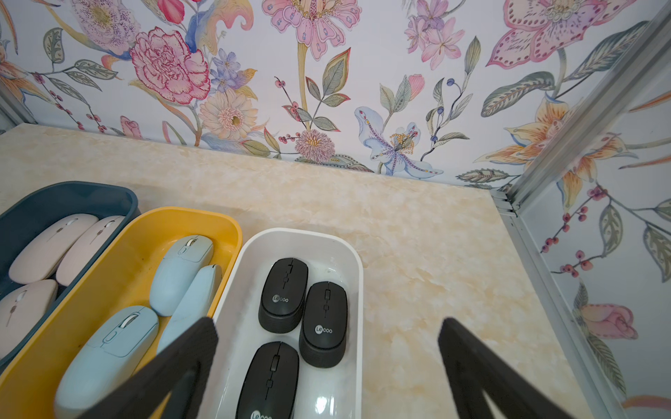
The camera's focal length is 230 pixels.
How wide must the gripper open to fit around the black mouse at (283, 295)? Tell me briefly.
Something like 2.2 inches.
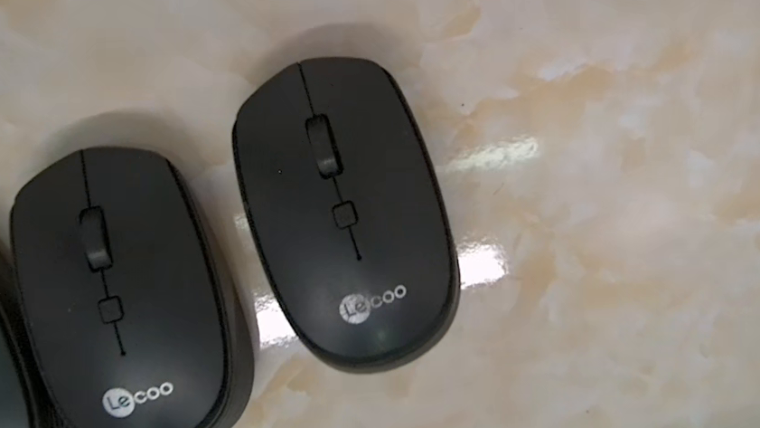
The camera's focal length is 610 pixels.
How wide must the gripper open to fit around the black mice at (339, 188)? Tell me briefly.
Something like 2.2 inches.
